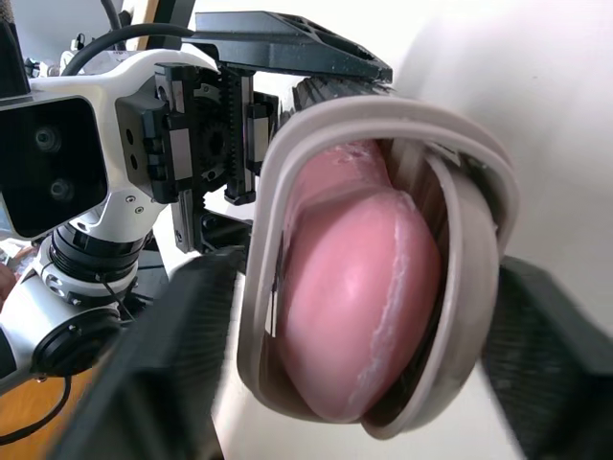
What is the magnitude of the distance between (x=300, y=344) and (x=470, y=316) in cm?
2.9

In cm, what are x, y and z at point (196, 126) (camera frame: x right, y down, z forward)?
(-4.3, -4.0, 14.4)

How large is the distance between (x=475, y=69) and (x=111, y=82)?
0.476 ft

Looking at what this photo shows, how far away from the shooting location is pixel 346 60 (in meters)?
0.10

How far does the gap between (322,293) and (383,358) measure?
1.4 cm

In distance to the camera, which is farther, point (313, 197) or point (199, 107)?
point (199, 107)

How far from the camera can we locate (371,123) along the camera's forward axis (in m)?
0.07

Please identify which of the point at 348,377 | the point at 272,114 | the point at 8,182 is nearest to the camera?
the point at 348,377

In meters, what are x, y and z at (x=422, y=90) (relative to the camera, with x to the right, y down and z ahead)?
(0.052, -0.064, 0.169)

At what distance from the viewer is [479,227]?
6.3cm

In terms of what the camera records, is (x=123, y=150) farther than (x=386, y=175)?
Yes

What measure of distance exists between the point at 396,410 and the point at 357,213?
3.6 centimetres

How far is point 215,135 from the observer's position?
15.4 centimetres

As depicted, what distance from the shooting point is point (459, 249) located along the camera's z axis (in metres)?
0.06

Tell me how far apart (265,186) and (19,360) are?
309mm

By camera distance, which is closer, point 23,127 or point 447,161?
point 447,161

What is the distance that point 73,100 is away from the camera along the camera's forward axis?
5.08 inches

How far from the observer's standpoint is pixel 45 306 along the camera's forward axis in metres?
0.27

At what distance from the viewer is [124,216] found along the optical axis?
24.0cm

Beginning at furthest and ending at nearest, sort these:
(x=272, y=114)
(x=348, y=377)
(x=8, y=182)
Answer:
1. (x=272, y=114)
2. (x=8, y=182)
3. (x=348, y=377)

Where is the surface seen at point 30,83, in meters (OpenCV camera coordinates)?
(-0.103, -0.054, 0.137)

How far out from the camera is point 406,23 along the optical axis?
18.7 cm

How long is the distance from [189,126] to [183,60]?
3.7 cm
